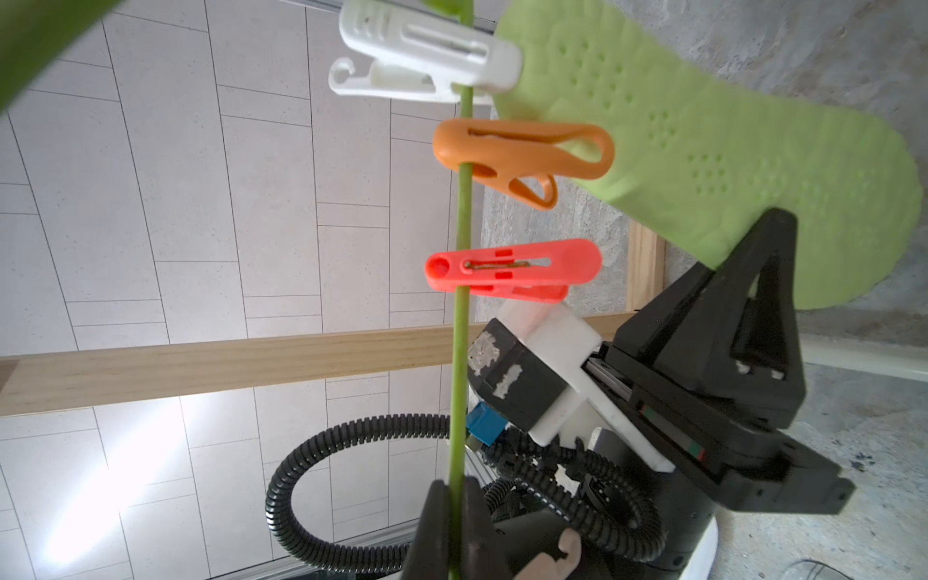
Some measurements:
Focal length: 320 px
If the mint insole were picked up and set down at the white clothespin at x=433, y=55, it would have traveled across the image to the left.
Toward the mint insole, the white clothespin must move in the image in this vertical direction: down.
